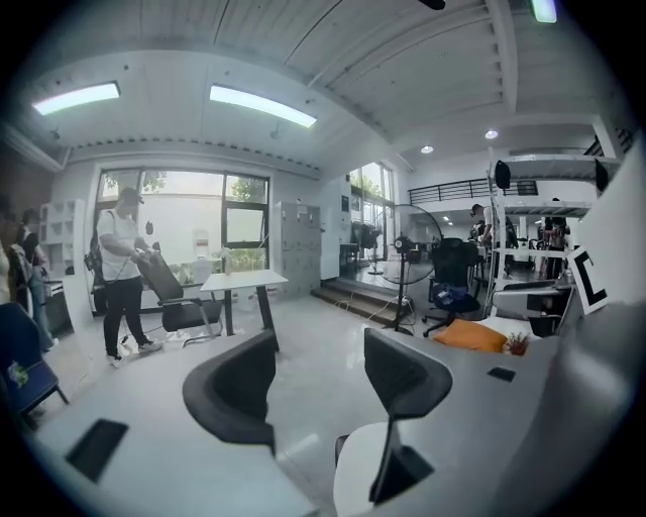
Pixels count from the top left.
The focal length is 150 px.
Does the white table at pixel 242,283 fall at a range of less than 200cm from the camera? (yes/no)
Yes
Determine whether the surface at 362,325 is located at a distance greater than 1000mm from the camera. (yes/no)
Yes
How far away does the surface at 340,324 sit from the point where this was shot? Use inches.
~81.2in
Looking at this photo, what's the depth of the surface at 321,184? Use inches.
~164.0in
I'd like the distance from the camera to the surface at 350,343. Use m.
~1.600m
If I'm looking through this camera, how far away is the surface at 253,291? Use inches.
~103.1in
